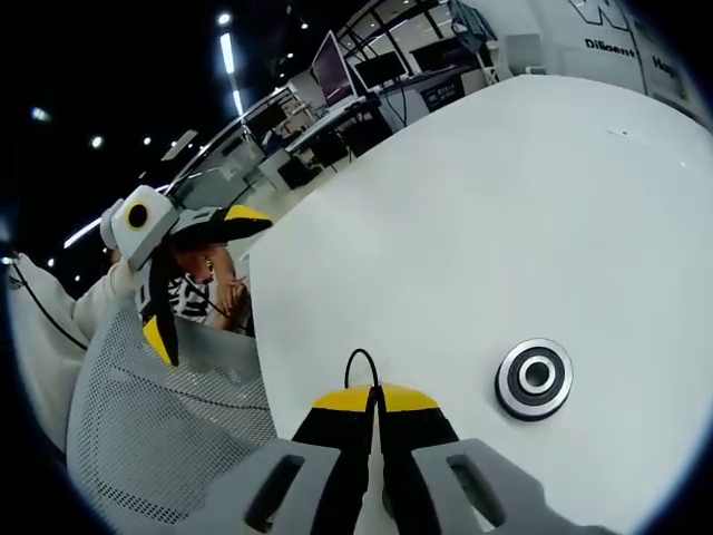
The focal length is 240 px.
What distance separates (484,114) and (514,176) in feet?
0.944

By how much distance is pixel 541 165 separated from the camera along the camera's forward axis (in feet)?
0.641

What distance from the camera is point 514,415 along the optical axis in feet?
0.283

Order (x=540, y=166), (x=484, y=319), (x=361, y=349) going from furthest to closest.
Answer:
(x=540, y=166), (x=361, y=349), (x=484, y=319)

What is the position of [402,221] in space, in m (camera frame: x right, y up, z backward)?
(0.039, 0.058, -0.253)

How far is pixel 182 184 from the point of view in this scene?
4.158 metres

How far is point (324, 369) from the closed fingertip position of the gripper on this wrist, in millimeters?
67

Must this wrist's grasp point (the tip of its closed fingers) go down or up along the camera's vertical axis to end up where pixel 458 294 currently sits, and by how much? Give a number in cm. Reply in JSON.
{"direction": "up", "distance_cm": 4.7}

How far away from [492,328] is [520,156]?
0.233 m

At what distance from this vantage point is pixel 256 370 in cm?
23.3

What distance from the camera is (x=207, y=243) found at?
203 millimetres

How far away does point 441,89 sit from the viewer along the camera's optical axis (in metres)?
1.516

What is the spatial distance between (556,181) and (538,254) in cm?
10.9

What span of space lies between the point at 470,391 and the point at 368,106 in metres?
0.734

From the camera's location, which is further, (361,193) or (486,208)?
(361,193)

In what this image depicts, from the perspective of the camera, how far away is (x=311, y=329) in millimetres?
216

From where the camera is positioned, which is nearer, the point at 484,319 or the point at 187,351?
the point at 484,319

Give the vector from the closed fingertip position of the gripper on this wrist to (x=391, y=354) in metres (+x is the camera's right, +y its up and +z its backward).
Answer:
(0.013, 0.005, -0.033)

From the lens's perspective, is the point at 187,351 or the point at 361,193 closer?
the point at 187,351

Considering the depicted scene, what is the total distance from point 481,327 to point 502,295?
27 mm

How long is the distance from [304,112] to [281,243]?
4414 millimetres

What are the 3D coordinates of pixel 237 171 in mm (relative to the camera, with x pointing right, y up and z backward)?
(-3057, 2437, -4592)

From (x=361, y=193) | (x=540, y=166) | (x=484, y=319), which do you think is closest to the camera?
(x=484, y=319)

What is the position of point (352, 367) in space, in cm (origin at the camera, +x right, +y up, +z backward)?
(-1.1, -6.9, -16.7)

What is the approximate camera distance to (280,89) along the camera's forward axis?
404.2cm

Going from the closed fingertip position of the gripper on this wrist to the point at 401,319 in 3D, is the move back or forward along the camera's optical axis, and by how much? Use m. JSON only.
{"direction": "forward", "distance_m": 0.048}

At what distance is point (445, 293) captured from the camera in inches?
6.61
